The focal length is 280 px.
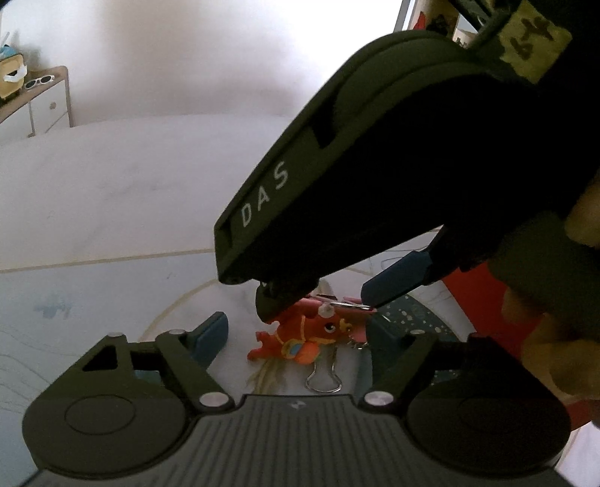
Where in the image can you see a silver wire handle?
[323,380]

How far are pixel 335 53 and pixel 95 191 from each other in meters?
1.08

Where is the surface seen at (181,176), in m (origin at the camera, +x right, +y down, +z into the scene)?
(-0.124, -0.074, 0.248)

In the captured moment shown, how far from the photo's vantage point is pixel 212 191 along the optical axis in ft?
0.79

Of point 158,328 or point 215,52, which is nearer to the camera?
point 158,328

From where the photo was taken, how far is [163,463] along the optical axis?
3.4cm

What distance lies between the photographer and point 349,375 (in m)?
0.14

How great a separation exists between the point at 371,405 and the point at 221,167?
27.4 centimetres

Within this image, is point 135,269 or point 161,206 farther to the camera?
point 161,206

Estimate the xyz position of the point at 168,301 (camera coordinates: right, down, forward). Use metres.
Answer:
(-0.083, 0.031, 0.151)

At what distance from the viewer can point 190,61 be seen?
0.72m

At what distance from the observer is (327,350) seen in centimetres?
15.1

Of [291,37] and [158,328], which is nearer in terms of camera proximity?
[158,328]

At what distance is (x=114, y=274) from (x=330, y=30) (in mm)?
1125

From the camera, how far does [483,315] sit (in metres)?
0.18

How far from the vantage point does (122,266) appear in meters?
0.16

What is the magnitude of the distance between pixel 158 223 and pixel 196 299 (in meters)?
0.08

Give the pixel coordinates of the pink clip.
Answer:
(336, 305)

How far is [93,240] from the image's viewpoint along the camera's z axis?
16.3cm
